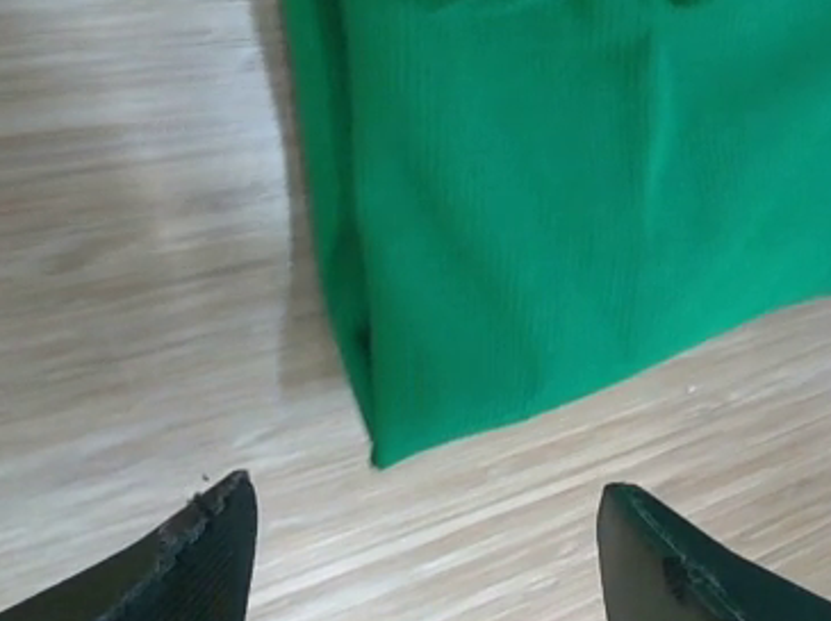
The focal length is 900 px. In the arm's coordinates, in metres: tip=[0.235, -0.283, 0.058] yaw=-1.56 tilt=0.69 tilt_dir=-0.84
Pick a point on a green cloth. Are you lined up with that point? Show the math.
Green cloth: pixel (624, 80)
Spot straight below the gripper: (356, 425)
Gap right in the image ≈ 0.046 m
Gap up in the image ≈ 0.063 m
Image right, in the arm's axes = (cos(yaw), sin(yaw)) = (cos(-1.56), sin(-1.56)) = (0.011, -1.000)
Image up, in the arm's axes = (-sin(yaw), cos(yaw)) = (1.000, 0.011)
Move = gap right × image right + gap up × image up = 0.046 × (0.011, -1.000) + 0.063 × (1.000, 0.011) = (0.064, -0.045) m
Goal = tip + move = (0.235, -0.283) + (0.064, -0.045) = (0.299, -0.328) m
Distance to move = √(0.064² + (-0.045)²) = 0.078 m
Lined up (within 0.02 m)? 0.078 ≥ 0.02, so no
